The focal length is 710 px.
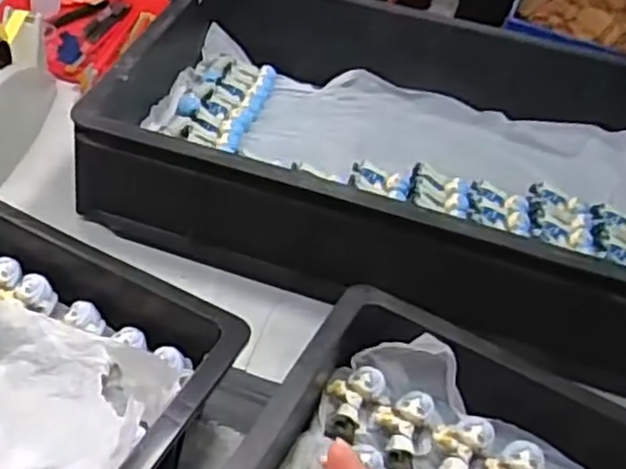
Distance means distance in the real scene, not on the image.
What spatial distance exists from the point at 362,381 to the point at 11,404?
0.257 meters

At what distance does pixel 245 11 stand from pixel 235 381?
52.4 cm

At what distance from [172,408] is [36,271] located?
183 mm

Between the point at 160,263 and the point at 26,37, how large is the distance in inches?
12.13

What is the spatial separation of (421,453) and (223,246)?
252mm

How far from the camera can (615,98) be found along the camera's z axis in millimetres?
868

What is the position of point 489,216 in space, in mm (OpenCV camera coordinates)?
(167, -14, 765)

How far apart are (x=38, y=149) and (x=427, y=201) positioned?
414mm

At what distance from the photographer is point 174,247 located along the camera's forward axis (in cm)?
66.7

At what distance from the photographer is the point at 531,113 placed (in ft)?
2.961

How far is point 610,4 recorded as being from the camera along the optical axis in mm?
1934

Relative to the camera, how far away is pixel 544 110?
0.896m

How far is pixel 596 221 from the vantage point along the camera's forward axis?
2.589 feet

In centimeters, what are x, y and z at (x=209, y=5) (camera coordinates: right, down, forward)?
(-13.7, -28.6, 91.9)

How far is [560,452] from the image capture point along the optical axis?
0.545 metres

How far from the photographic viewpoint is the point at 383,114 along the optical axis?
0.897m

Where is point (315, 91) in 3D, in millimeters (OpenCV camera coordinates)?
(-5, -171, 910)

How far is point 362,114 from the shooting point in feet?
2.923

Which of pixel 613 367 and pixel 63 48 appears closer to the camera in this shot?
pixel 613 367
